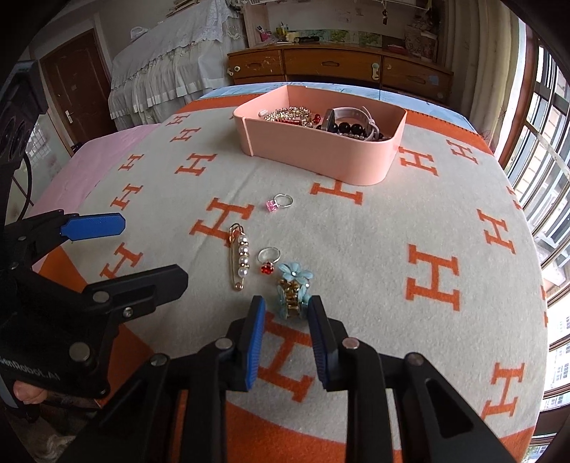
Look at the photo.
3D dist the spot at (274,372) to the spot at (365,276)	83 millimeters
distance from camera to the spot at (365,276)	135 millimeters
the spot at (241,267) distance to camera	145 millimeters
the spot at (226,374) camera depth	63 millimeters
